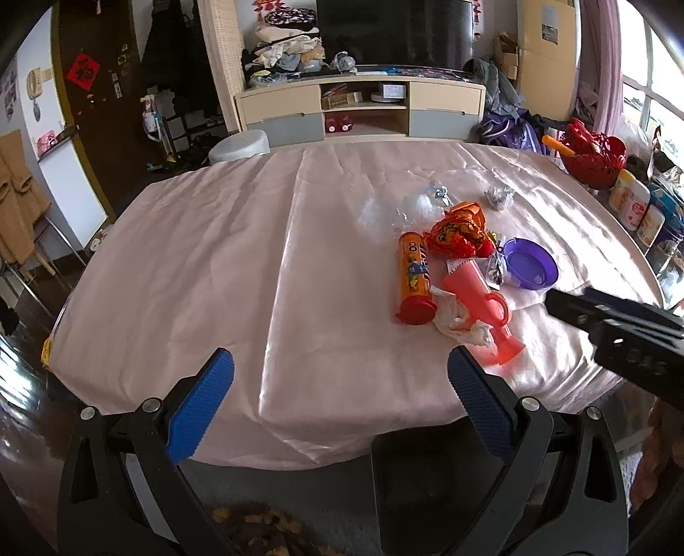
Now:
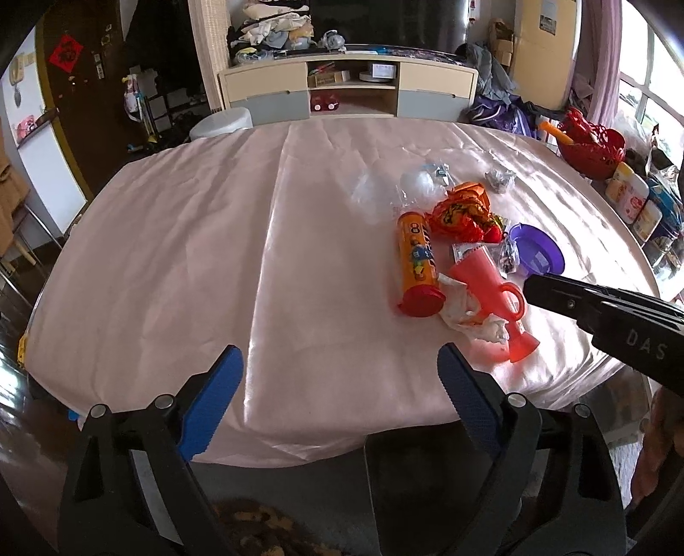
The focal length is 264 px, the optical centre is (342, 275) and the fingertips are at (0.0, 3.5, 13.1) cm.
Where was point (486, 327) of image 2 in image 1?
[474, 332]
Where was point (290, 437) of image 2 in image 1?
[299, 428]
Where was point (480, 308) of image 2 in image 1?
[469, 315]
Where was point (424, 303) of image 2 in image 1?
[417, 312]
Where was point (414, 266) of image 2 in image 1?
[409, 279]
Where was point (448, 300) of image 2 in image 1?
[439, 309]
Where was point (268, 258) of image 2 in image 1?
[284, 273]
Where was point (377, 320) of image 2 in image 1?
[378, 328]
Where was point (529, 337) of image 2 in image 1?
[515, 341]
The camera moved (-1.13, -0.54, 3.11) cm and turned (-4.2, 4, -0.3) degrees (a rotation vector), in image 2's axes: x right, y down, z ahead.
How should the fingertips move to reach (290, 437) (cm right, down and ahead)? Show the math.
Match in image 1: (299, 428)
Lens distortion: too large to triangulate
Estimated depth ≈ 15.3 cm
Right of the camera ≈ -3.5 cm
Down from the camera ≈ 11.1 cm
From the fingertips = (right, down, depth) − fingertips = (-3.5, 11.1, 15.3) − (0.0, 3.5, 13.1) = (-3.5, 7.6, 2.2) cm
Between the fingers? no
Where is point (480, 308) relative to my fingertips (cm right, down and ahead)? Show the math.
Match in image 1: (469, 315)
Lens distortion: too large to triangulate
Estimated depth ≈ 16.8 cm
Right of the camera ≈ 9.8 cm
Down from the camera ≈ 2.4 cm
From the fingertips = (right, down, depth) − fingertips = (9.8, 2.4, 16.8) − (0.0, 3.5, 13.1) = (9.8, -1.1, 3.7) cm
Between the fingers? no
